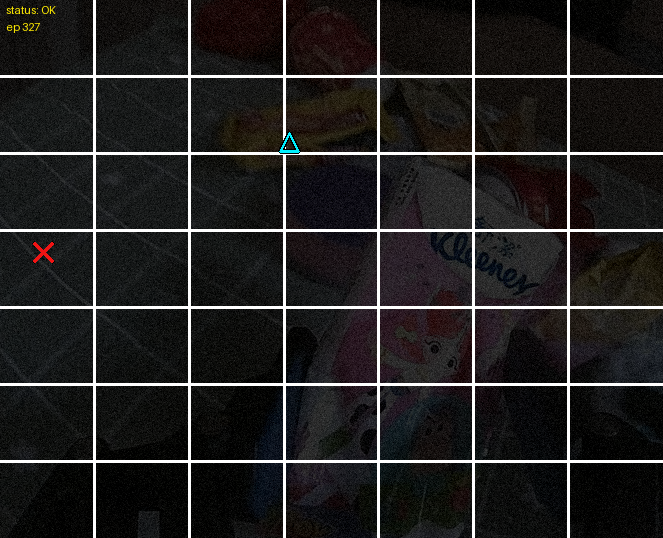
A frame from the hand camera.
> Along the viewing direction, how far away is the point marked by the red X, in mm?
about 203 mm
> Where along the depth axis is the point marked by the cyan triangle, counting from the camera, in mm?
about 255 mm
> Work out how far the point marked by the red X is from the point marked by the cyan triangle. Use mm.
about 156 mm
